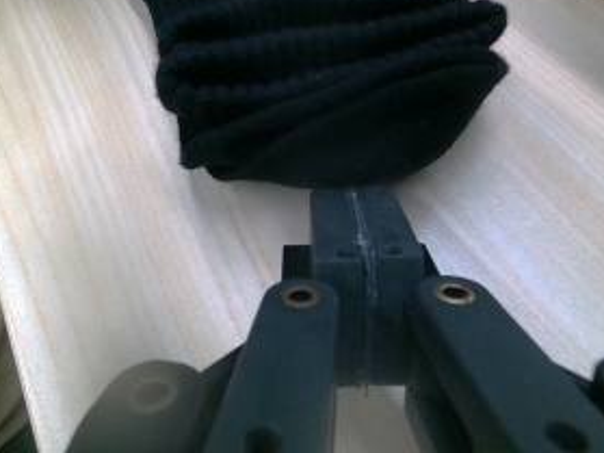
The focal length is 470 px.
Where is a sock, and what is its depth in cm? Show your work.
Position in the image: (332, 68)
Opposite edges: (161, 60), (501, 60)
Size in pixels = 501 − 161 = 340 px
Real size ≈ 7.1 cm
Depth = focal length × real size / size in pixels = 470 × 7.1 / 340 = 9.8 cm
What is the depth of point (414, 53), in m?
0.097
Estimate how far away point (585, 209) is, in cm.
11.3
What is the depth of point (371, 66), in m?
0.096
